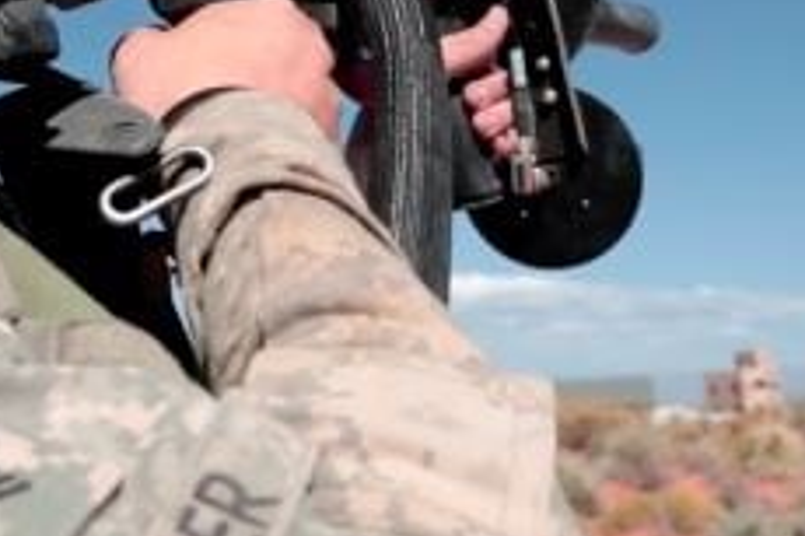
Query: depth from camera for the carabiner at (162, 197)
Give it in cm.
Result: About 119.4 centimeters.
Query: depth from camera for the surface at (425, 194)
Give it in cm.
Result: About 151.5 centimeters.
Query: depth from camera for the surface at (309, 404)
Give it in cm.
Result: About 99.1 centimeters.
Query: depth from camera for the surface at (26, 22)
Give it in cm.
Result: About 121.9 centimeters.
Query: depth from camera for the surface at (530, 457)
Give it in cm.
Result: About 99.1 centimeters.
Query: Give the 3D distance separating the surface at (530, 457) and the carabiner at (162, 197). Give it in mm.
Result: Around 266 millimeters.
